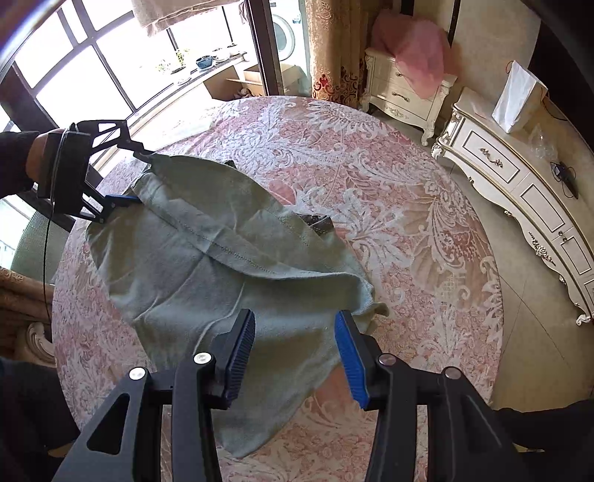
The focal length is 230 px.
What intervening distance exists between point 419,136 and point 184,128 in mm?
1437

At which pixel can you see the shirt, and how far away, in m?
(208,281), 0.221 m

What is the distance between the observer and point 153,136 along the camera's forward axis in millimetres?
361

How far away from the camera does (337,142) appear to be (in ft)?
0.960

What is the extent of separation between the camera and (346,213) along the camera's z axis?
0.823ft

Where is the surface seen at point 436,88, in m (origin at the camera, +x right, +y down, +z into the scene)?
(0.759, -0.888, 0.780)

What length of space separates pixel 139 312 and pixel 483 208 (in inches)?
60.14

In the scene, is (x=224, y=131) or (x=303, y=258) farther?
(x=224, y=131)

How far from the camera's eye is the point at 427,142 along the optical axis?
1142mm

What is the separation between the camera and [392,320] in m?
0.206

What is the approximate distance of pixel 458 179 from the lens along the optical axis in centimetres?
105.4

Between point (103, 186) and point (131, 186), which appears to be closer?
point (131, 186)

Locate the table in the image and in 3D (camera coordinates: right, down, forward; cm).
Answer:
(408, 230), at (13.2, -3.0, 23.7)

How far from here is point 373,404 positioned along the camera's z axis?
0.064 meters

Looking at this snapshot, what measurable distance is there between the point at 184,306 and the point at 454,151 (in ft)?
4.401

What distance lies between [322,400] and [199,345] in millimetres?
125

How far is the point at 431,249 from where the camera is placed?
0.226 meters

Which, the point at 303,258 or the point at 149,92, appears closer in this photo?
the point at 303,258

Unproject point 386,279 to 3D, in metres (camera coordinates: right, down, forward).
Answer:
(0.096, 0.024, 0.221)
